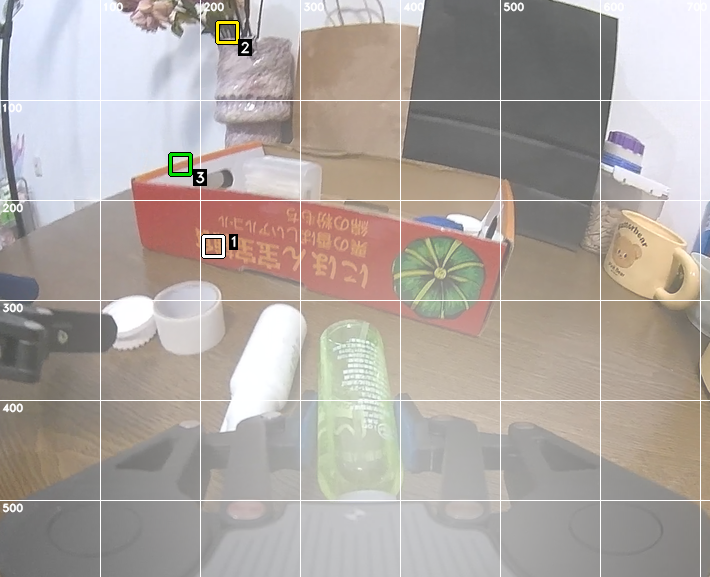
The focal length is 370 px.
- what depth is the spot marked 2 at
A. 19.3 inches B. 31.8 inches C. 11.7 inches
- A
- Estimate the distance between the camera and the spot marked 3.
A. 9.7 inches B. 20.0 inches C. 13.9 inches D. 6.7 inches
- C
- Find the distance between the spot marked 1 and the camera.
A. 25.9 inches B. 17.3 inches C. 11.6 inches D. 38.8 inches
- C
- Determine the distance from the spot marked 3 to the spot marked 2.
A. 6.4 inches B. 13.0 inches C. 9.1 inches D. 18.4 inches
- B
